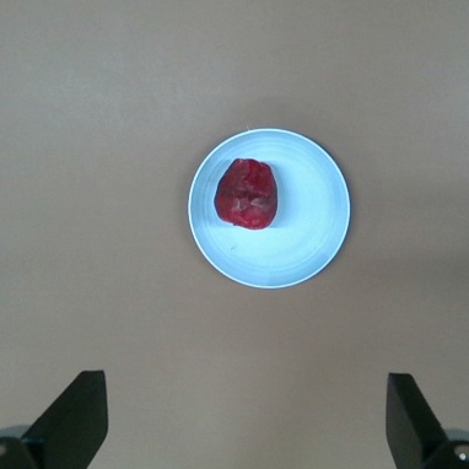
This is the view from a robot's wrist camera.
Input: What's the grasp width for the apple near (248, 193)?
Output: 7.0 cm
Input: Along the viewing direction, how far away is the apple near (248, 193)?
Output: 53.0 cm
